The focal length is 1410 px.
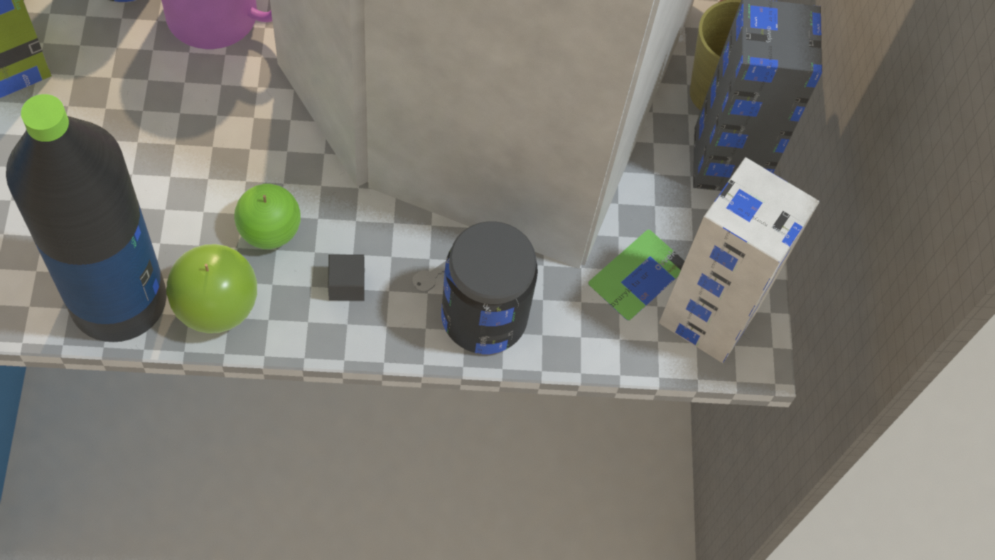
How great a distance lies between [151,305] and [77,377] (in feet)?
3.156

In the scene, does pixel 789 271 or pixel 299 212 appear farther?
pixel 789 271

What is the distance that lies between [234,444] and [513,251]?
1.036m

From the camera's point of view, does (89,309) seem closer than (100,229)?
No

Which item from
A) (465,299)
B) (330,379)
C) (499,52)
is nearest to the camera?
(499,52)

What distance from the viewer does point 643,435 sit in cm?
215.9

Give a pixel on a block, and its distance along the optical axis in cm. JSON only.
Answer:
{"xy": [346, 277], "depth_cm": 126.8}

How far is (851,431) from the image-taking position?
1.369 m

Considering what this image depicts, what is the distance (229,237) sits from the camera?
1.314 metres

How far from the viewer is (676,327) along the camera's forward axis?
1.293 m

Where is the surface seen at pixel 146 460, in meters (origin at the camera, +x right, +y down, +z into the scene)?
(-0.521, 0.268, 2.087)

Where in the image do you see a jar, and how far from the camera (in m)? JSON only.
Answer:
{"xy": [488, 287], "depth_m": 1.177}

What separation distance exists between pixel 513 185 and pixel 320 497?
3.195 ft

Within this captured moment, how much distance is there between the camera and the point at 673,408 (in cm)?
218.3

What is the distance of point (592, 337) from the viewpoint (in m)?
1.295

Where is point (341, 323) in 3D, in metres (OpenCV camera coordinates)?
(-0.142, 0.040, 1.283)

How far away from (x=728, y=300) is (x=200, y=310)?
45.5 cm

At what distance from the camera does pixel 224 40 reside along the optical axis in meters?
1.397

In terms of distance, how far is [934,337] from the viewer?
1.162 m
